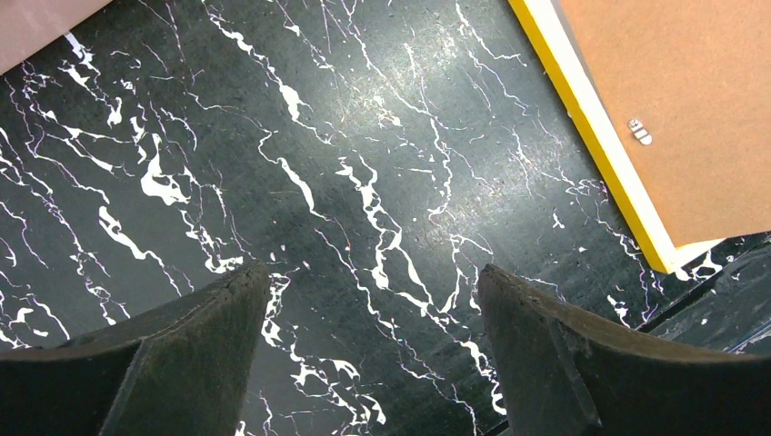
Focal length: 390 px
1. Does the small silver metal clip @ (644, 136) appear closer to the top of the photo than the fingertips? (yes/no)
yes
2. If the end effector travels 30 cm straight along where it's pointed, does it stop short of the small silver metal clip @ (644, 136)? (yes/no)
no
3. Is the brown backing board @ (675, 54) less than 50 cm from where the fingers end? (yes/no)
yes
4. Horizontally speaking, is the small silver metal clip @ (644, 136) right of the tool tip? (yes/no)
yes
